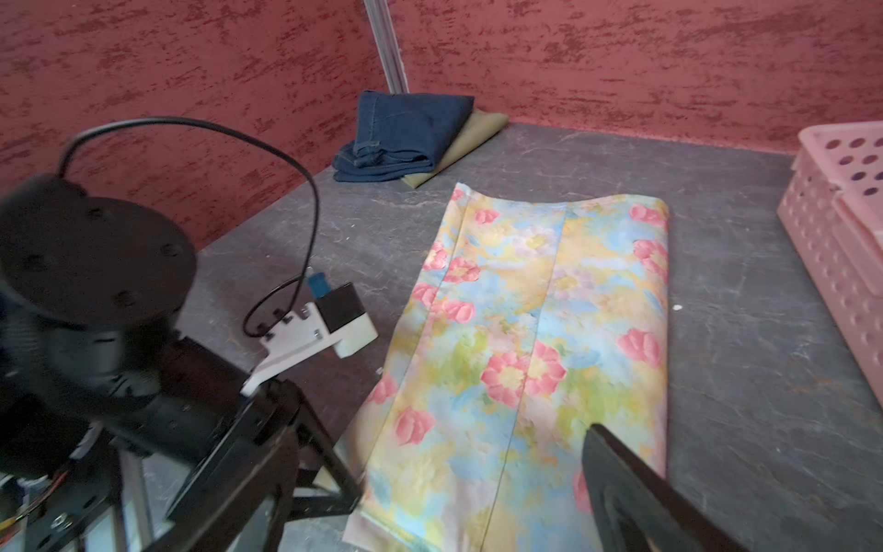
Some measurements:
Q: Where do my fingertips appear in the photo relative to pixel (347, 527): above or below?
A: In the photo, the fingertips are above pixel (347, 527).
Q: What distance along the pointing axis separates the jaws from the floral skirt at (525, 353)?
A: About 0.150 m along the axis.
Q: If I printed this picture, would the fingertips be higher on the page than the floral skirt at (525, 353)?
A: No.
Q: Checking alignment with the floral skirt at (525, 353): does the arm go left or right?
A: My answer: right.
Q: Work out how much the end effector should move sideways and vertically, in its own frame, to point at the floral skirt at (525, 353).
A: You'd move 0.077 m to the right and 0.094 m down.
